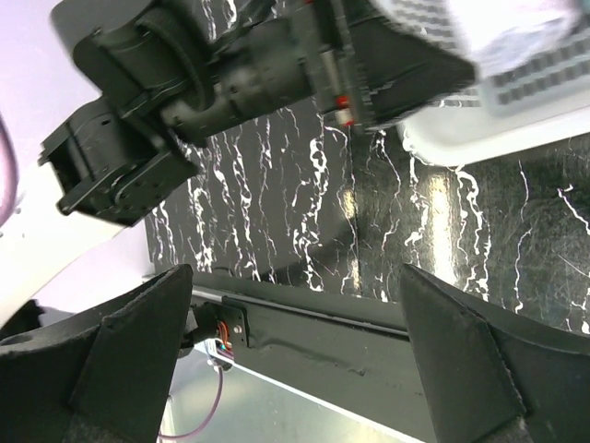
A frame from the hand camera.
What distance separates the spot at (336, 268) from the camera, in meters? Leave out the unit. 0.471
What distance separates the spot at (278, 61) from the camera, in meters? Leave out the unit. 0.232
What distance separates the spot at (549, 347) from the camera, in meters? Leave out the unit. 0.065
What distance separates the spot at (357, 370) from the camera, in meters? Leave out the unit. 0.466
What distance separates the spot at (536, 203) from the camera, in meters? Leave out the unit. 0.310
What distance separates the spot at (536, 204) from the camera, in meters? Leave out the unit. 0.310
